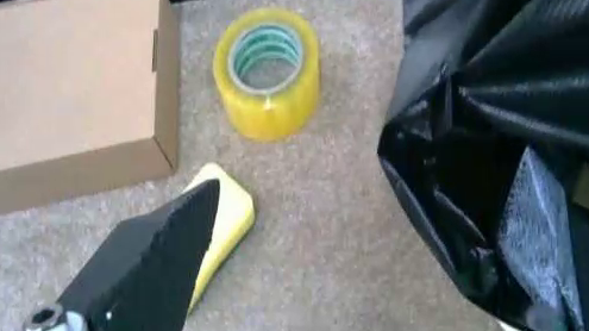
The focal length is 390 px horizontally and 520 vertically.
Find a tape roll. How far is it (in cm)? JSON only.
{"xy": [267, 113], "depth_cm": 43.2}
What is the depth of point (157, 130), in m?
0.40
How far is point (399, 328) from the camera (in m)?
0.37
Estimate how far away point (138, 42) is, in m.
0.43
